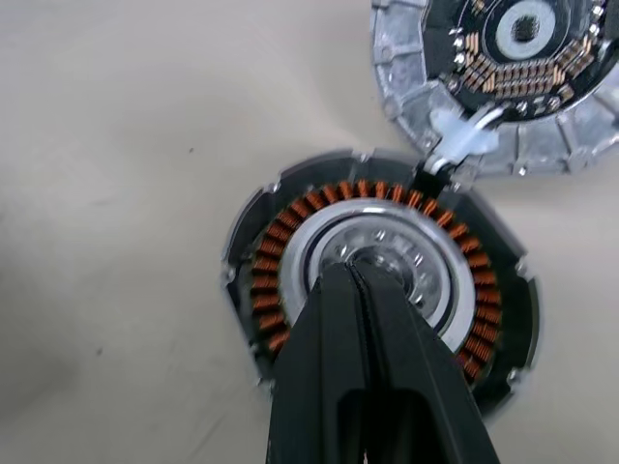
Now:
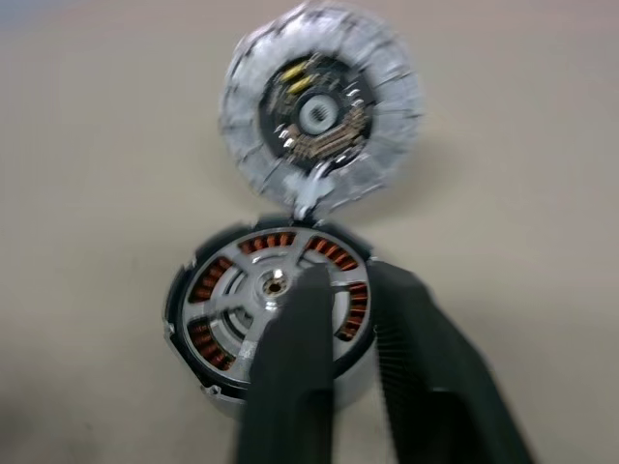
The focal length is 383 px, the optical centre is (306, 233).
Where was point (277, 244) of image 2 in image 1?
[387, 196]
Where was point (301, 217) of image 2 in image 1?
[433, 170]
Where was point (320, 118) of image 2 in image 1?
[523, 38]
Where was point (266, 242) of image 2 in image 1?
[374, 189]
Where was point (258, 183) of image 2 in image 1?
[395, 103]
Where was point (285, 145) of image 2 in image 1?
[455, 61]
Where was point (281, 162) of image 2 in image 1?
[438, 86]
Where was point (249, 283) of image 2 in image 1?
[345, 242]
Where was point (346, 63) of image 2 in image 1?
out of view
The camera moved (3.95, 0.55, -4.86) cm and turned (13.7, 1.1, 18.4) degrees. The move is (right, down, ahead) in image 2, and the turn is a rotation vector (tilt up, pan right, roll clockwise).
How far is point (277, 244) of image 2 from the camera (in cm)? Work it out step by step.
Match in image 1: (387, 196)
Lens distortion: small
With the camera's turn undone = (387, 196) rotated by (-13.7, -1.1, -18.4) degrees = (378, 264)
Shift in x = 378 - 277 = 101 px
Pixels from centre = 378 - 306 = 72 px
Depth = (focal length * move right - pixels from centre * move ahead) / shift = (383 * 3.95 - 72 * (-4.86)) / 101 = (1512.85 - (-349.92)) / 101 = 1862.77 / 101 = 18.4 cm
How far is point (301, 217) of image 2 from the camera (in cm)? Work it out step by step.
Match in image 1: (433, 170)
Lens distortion: small
With the camera's turn undone = (433, 170) rotated by (-13.7, -1.1, -18.4) degrees = (411, 226)
Shift in x = 411 - 301 = 110 px
Pixels from centre = 411 - 306 = 105 px
Depth = (focal length * move right - pixels from centre * move ahead) / shift = (383 * 3.95 - 105 * (-4.86)) / 110 = (1512.85 - (-510.3)) / 110 = 2023.15 / 110 = 18.4 cm
